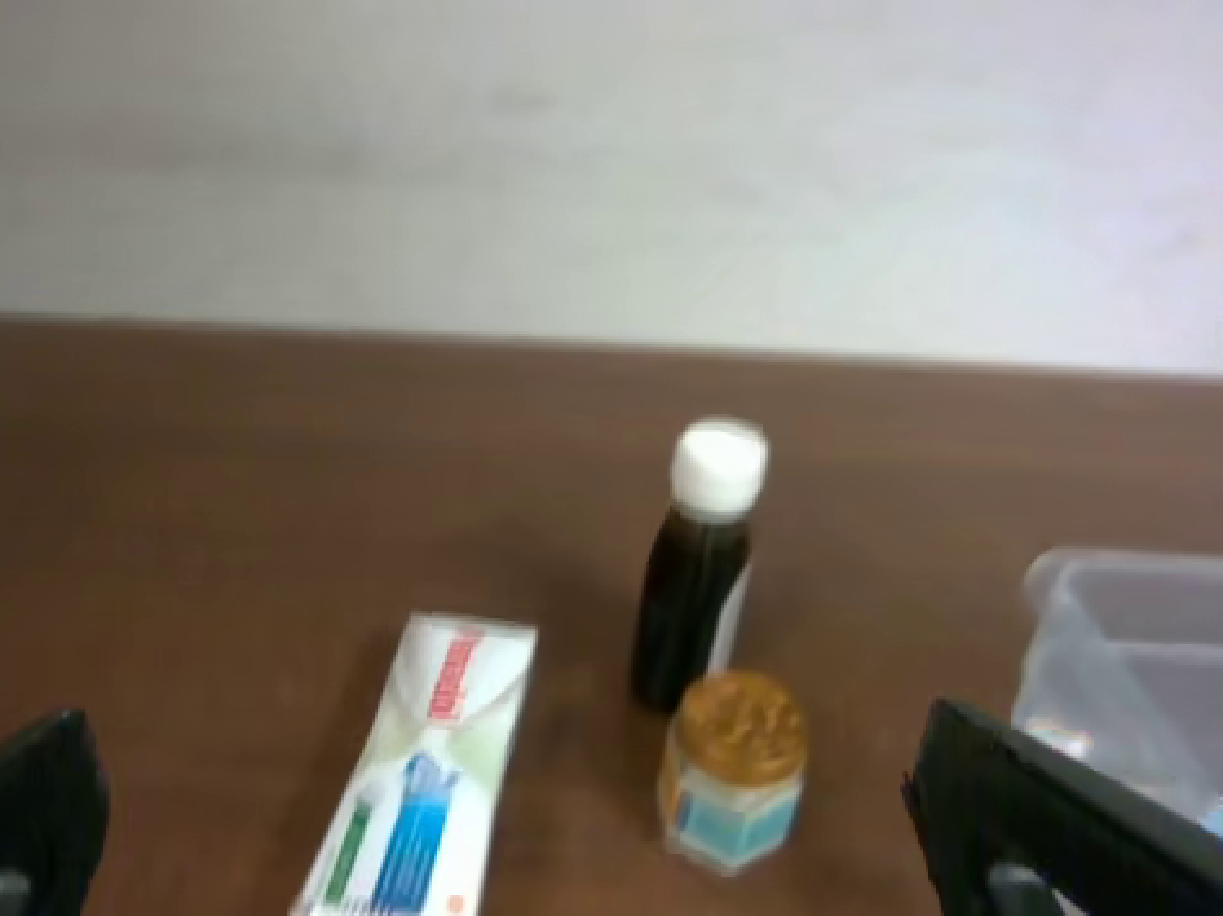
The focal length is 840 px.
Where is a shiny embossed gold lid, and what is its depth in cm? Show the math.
Pixel: (740, 725)
Edges: (676, 728), (805, 728)
Apparent span = 805 − 676 = 129 px
Real span ≈ 4.0 cm
Distance from the camera = focal length × real span / apparent span = 840 × 4.0 / 129 = 26.0 cm
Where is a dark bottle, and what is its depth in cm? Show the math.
Pixel: (701, 549)
Edges: (649, 555), (745, 576)
Apparent span = √((745 − 649)² + (576 − 555)²) = 98 px
Real span ≈ 3.5 cm
Distance from the camera = focal length × real span / apparent span = 840 × 3.5 / 98 = 30.0 cm
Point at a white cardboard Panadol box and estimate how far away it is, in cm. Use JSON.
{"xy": [407, 839], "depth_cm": 24.8}
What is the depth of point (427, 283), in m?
0.627
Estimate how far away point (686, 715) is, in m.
0.271
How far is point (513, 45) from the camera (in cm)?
54.0
